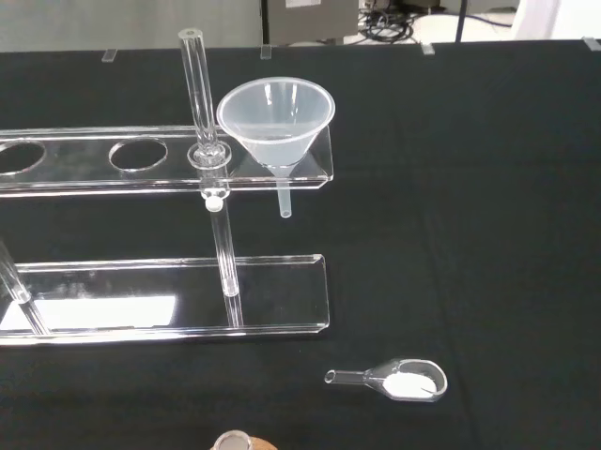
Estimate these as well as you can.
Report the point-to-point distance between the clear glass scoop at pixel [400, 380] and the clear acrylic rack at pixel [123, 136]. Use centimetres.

31.8

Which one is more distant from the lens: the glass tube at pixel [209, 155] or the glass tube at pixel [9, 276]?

glass tube at pixel [9, 276]

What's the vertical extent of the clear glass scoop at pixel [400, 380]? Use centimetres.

1.5

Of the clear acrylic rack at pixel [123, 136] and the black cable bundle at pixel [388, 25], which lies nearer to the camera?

clear acrylic rack

